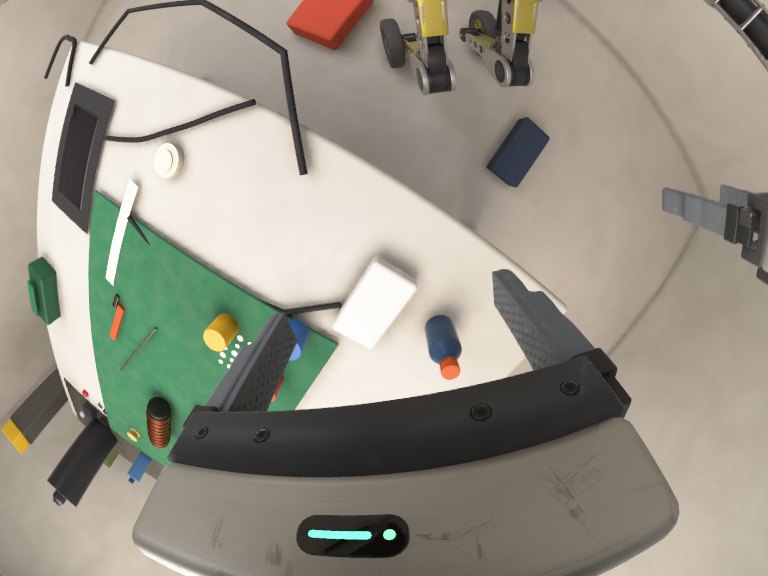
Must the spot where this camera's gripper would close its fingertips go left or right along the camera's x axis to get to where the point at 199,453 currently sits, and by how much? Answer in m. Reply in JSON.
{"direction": "left", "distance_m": 0.049}

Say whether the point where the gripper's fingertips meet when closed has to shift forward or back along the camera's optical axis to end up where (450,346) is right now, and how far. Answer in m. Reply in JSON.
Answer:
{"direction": "forward", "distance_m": 0.330}

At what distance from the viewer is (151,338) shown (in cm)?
60.3

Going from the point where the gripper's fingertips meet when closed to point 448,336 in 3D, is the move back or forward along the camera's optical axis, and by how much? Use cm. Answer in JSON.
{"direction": "forward", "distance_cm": 34.2}

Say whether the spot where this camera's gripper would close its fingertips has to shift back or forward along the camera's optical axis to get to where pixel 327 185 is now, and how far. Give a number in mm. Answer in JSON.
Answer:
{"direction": "forward", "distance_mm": 317}

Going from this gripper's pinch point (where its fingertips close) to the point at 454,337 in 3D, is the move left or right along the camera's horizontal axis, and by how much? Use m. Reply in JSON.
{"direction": "right", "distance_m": 0.120}

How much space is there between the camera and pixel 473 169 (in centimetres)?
112.5

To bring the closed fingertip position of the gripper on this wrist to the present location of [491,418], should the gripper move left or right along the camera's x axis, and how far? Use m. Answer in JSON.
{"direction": "right", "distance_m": 0.019}

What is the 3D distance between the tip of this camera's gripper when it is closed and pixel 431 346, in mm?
366

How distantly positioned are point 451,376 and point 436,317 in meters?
0.135

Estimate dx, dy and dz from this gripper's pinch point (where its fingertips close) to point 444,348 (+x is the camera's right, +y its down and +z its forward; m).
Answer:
(0.100, 0.091, 0.329)

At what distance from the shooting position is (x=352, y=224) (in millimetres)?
497

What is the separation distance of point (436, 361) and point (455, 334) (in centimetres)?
6.0

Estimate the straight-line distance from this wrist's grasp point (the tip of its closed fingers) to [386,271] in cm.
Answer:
34.0

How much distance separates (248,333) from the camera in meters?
0.579

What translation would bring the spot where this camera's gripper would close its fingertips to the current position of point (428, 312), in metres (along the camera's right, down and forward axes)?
(0.084, 0.037, 0.414)

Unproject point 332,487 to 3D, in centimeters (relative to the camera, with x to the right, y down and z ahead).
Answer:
(-0.9, 3.7, 4.5)

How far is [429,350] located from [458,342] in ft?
0.173

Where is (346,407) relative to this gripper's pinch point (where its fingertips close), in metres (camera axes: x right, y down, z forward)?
(-0.011, 0.017, -0.088)

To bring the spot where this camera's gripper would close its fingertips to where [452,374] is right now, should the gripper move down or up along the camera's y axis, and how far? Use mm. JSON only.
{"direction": "down", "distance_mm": 129}
